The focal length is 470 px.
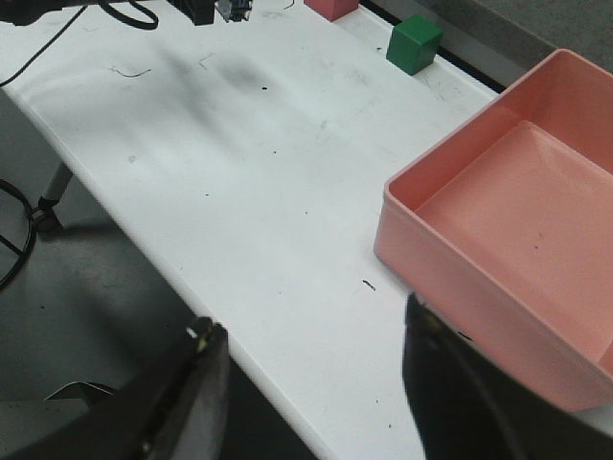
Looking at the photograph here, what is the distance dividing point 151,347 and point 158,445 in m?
1.20

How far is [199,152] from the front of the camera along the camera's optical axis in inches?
20.88

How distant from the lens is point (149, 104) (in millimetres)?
564

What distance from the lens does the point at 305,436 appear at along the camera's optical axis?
14.96 inches

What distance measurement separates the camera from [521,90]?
50.5 cm

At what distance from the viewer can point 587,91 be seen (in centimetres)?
52.6

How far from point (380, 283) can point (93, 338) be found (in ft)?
3.17

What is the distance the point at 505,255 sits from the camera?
48.3cm

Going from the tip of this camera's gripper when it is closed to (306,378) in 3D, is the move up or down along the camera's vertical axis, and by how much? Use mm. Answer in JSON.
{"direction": "down", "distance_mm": 103}

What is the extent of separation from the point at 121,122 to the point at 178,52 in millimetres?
140

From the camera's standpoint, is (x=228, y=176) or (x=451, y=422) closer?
(x=451, y=422)

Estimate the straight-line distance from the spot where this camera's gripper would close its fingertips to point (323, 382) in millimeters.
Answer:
304

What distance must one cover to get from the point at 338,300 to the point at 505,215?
0.21m

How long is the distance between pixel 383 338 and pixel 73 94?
448 millimetres

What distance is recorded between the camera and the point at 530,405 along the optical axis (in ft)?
0.24

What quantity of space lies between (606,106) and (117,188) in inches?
21.01

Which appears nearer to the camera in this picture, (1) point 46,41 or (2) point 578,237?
(2) point 578,237

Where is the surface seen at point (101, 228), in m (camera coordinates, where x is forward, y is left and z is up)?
(1.357, 0.580, -0.028)

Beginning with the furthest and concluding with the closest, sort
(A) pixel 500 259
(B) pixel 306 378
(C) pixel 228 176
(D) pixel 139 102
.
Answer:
(D) pixel 139 102 > (C) pixel 228 176 > (A) pixel 500 259 > (B) pixel 306 378

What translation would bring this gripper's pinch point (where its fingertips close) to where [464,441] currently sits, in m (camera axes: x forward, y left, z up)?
(-0.040, -0.023, -0.004)

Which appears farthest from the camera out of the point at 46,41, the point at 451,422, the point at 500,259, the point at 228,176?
the point at 46,41

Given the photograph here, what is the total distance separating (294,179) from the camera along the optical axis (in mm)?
521

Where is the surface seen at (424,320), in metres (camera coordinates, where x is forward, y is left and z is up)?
(0.104, -0.027, -0.022)

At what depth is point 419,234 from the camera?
0.39 metres

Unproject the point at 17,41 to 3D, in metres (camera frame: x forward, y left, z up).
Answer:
(0.602, 0.362, 0.224)

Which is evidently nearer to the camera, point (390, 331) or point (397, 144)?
point (390, 331)

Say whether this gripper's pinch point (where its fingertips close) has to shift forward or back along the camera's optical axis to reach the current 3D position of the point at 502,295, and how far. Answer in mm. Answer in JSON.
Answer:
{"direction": "forward", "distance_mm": 241}
